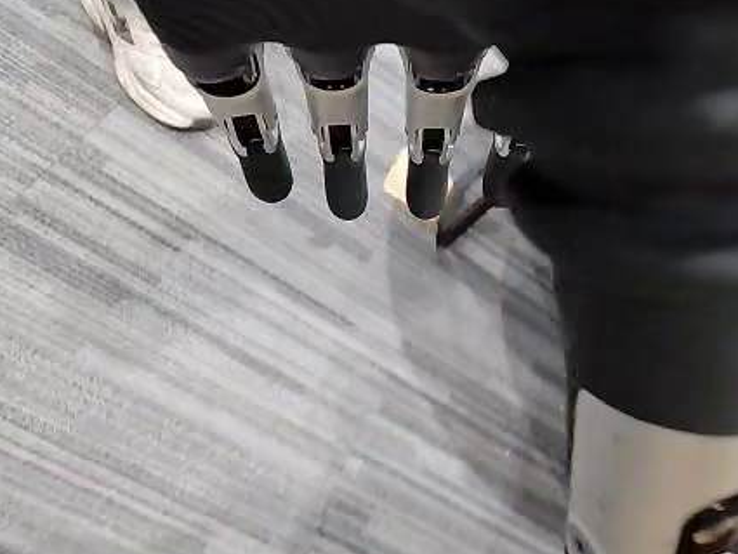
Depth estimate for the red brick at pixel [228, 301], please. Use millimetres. No red brick in this image
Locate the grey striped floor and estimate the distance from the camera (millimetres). [141, 372], 561 mm
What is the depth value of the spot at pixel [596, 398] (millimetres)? 73
